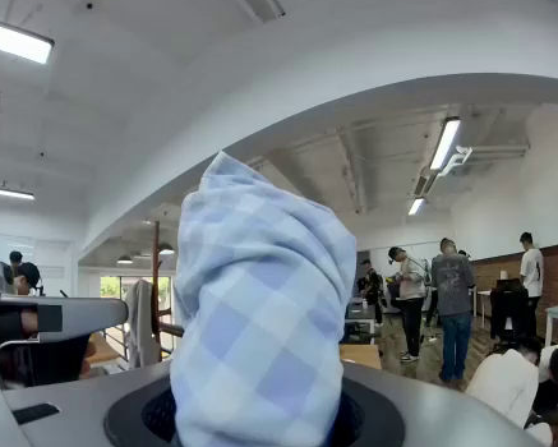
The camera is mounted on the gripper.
I'd like to know how much farther the spot at pixel (303, 192) is than the spot at pixel (249, 142) from where the camera is. (in m) Roughly 4.05 metres.
What's the z-distance of the spot at pixel (104, 226) from the camera (m)? Roughly 2.26 metres.
How far from the camera would you say the spot at pixel (250, 134) is (m)? Roughly 1.17 metres.
From where the camera stands, is the spot at pixel (109, 210) or the spot at pixel (305, 157) closer? The spot at pixel (109, 210).
Compute the depth of the spot at pixel (369, 133) in camera coordinates. (in m) Roughly 3.21 metres.
In the actual world, the spot at pixel (109, 210) is how far from the spot at pixel (305, 157) (m)? Roughly 3.70 metres.
